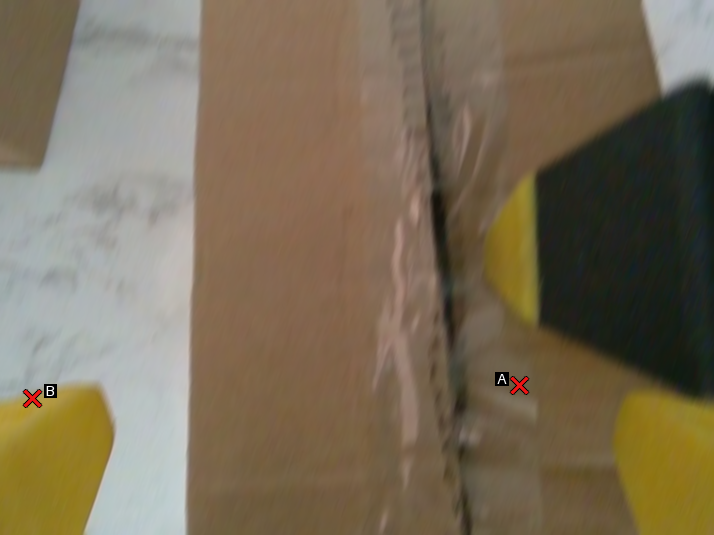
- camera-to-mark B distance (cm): 9
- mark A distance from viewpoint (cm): 13
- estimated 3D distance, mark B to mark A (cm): 11
